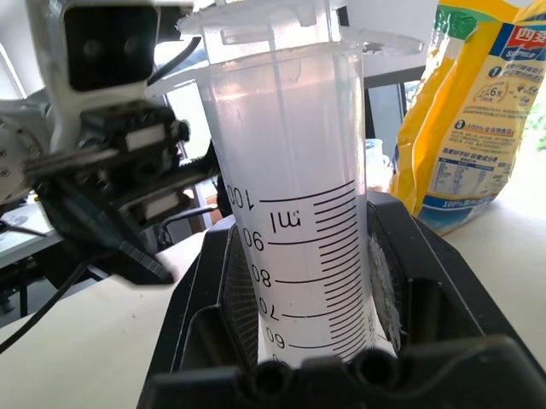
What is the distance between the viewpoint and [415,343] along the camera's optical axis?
0.065 m

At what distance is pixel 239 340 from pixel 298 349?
1.05 inches

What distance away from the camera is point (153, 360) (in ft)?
0.194

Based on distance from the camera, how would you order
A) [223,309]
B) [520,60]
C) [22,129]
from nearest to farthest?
[223,309], [22,129], [520,60]

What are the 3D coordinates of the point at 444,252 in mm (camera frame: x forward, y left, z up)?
(66, -34, -9)

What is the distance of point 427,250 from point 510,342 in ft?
0.064

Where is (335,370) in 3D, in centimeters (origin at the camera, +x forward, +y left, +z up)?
(5.5, -1.1, -2.7)

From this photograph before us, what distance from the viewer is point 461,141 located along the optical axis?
13.55 inches

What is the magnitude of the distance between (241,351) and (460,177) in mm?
366

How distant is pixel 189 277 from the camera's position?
0.231ft

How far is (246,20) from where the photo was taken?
6.5 cm

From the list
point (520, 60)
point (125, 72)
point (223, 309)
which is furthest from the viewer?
point (520, 60)

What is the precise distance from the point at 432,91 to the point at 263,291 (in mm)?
332

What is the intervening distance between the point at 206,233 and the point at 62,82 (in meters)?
0.105

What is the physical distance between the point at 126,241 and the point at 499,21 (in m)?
0.338

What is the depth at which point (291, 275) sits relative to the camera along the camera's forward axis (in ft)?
0.252

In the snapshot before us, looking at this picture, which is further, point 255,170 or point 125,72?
point 125,72

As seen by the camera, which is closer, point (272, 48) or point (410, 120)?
point (272, 48)

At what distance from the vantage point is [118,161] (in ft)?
0.473

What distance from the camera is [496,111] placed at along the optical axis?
1.066ft

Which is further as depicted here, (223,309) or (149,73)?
(149,73)

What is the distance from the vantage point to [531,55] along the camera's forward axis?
29.4cm

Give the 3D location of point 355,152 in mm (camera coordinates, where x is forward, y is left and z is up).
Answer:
(73, -19, 11)
